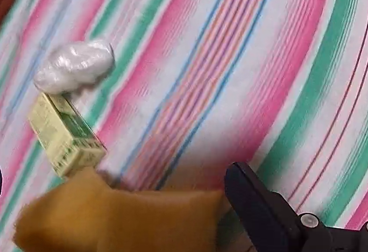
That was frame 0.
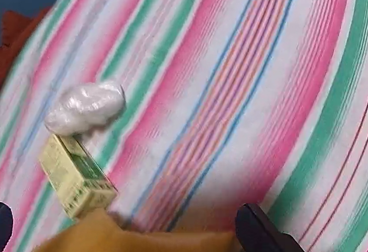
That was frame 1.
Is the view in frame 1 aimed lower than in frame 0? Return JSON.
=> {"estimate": "no"}
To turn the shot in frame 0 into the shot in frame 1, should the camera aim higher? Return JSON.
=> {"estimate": "yes"}
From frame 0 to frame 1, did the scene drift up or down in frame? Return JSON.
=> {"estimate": "down"}
